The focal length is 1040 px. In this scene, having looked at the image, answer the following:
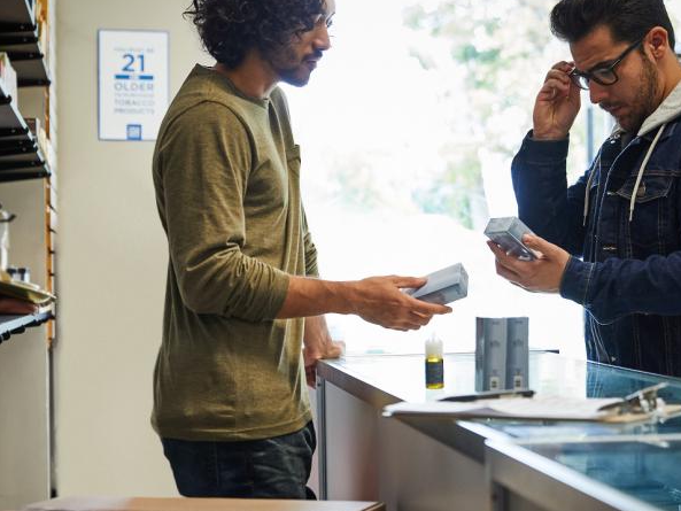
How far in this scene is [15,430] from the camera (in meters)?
2.93

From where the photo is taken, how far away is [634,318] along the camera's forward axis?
2.25 m

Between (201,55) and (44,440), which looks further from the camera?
(201,55)

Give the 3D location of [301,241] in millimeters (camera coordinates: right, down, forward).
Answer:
(-78, -27, 2071)

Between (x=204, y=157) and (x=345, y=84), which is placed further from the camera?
(x=345, y=84)

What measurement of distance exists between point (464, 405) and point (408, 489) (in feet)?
1.51

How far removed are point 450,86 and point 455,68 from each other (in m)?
0.09

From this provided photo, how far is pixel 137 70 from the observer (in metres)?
4.21

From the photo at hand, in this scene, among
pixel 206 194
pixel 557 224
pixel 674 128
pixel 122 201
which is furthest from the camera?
pixel 122 201

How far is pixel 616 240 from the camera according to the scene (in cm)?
228

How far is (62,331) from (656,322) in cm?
266

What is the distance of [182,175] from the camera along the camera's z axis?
1.73m

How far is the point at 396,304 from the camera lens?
1860 mm

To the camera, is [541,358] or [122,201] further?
[122,201]

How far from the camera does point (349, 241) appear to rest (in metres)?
4.54

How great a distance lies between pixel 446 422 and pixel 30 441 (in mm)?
1754

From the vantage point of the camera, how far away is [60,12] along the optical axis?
418cm

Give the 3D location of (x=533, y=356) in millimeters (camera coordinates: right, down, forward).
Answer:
(467, 245, 2581)

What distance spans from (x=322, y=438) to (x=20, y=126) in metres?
1.14

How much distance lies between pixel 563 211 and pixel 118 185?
2.17 metres

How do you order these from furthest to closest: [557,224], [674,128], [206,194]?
[557,224] > [674,128] > [206,194]

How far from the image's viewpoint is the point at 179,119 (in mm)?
1766

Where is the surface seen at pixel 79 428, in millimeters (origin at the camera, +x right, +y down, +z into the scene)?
(-1065, 710, 4196)
